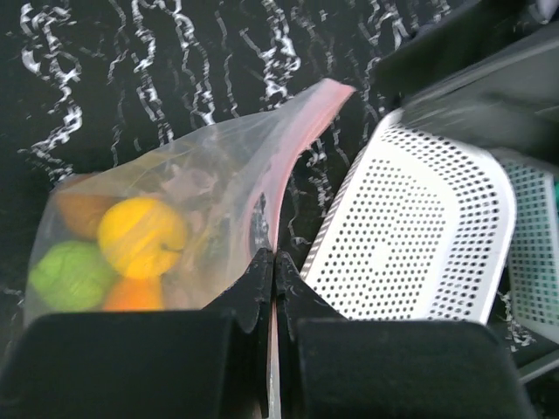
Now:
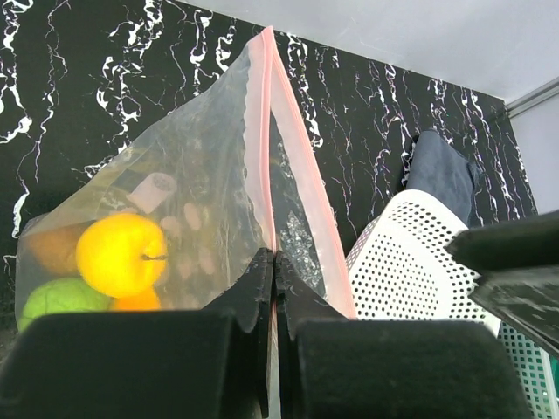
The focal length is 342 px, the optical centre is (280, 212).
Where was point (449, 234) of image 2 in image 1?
[453, 149]
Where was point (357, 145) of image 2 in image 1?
[342, 59]
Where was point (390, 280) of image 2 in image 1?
[390, 208]
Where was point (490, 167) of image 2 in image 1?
hidden
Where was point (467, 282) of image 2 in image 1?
[476, 198]
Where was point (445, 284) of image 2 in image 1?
[451, 202]
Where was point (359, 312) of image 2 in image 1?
[357, 247]
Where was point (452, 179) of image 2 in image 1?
hidden
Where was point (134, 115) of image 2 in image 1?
[73, 74]
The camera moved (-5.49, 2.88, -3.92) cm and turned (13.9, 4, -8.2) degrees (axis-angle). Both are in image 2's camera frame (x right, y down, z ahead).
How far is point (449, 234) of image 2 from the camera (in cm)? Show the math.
Same point in image 1: (453, 149)
Lens distortion: small
With the camera's turn undone = (453, 149) rotated by (-13.9, -4, 8.2) degrees = (424, 256)
Shift in x = 424 - 449 = -25 px
Pixels from centre = 424 - 280 = 144 px
Depth = (focal length * move right - pixels from centre * move ahead) / shift = (342 * (-5.49) - 144 * (-3.92)) / (-25) = (-1877.58 - (-564.48)) / (-25) = -1313.1 / (-25) = 52.5 cm
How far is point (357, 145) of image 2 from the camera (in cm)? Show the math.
Same point in image 1: (342, 59)
Lens distortion: small
With the camera's turn undone = (342, 59) rotated by (-13.9, -4, 8.2) degrees = (328, 159)
Shift in x = 328 - 357 = -29 px
Pixels from centre = 328 - 280 = 48 px
Depth = (focal length * move right - pixels from centre * move ahead) / shift = (342 * (-5.49) - 48 * (-3.92)) / (-29) = (-1877.58 - (-188.16)) / (-29) = -1689.42 / (-29) = 58.3 cm
